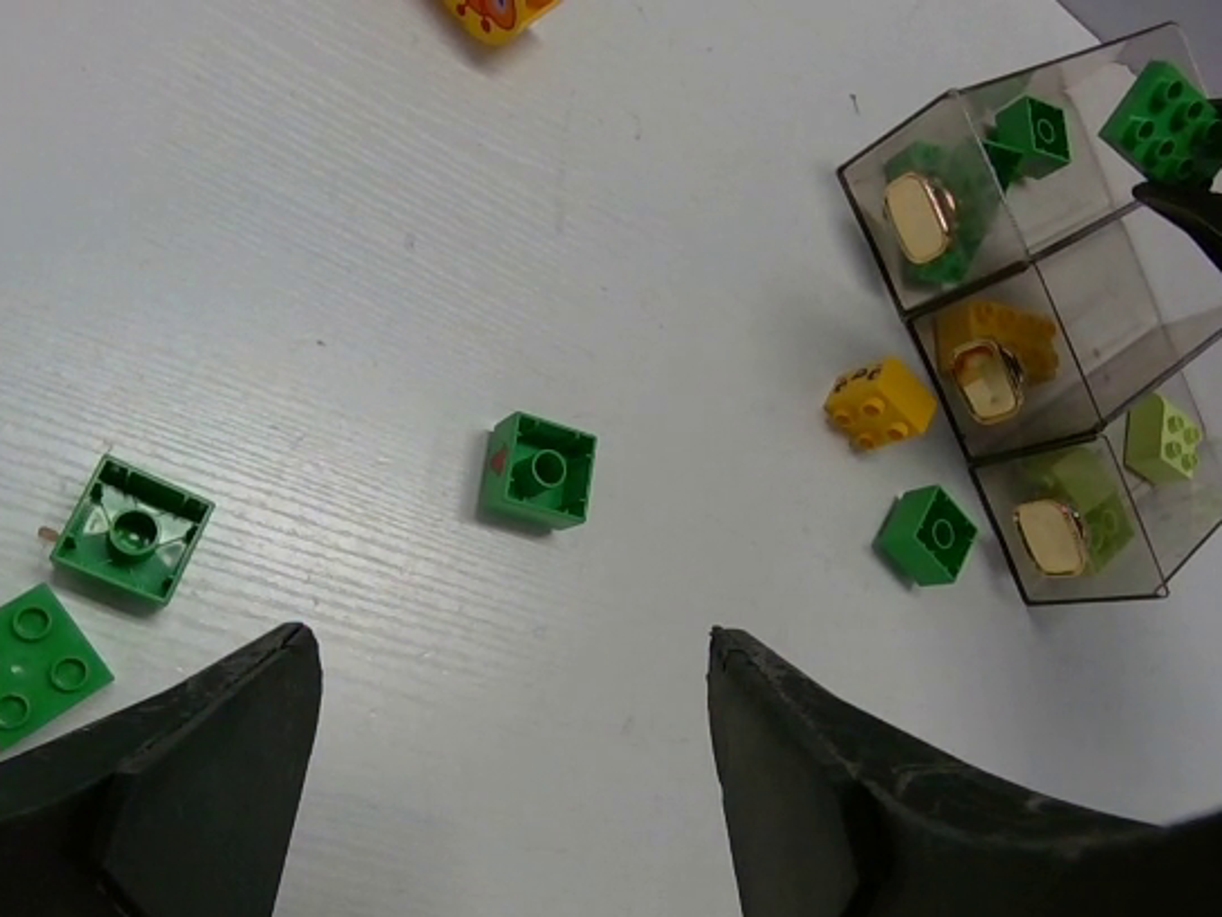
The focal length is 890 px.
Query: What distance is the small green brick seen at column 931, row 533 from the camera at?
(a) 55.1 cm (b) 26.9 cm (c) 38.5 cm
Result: (c)
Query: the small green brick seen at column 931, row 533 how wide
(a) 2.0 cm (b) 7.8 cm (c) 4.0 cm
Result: (c)
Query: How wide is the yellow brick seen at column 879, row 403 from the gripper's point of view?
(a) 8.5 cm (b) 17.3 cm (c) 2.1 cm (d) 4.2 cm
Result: (d)
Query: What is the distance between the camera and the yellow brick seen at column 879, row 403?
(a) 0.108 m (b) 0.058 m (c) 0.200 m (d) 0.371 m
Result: (d)
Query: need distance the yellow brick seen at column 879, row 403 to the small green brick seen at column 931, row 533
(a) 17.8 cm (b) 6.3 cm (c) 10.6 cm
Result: (b)
